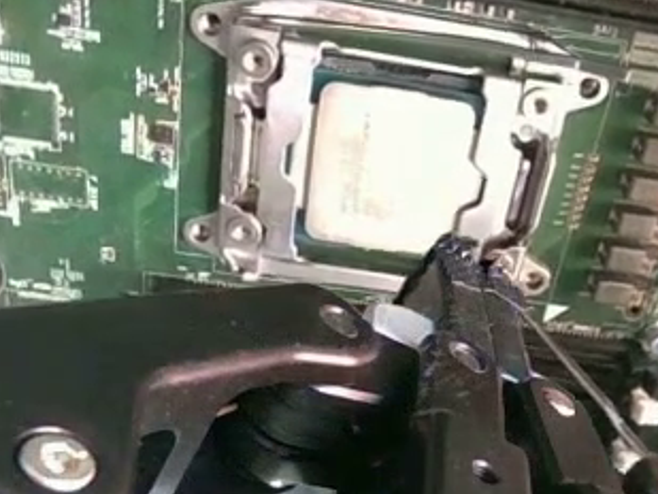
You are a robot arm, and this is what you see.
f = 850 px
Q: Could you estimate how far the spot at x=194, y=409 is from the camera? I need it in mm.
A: It's about 92 mm away.
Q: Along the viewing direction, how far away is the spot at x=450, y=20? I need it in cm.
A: 20.6 cm or so.
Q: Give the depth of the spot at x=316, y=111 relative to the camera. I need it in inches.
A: Roughly 8.4 in from the viewpoint.
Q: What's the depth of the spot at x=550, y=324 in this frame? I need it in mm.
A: It's 244 mm away.
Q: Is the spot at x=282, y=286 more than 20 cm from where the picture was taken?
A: no
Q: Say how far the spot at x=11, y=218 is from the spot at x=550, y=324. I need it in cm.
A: ~15.4 cm
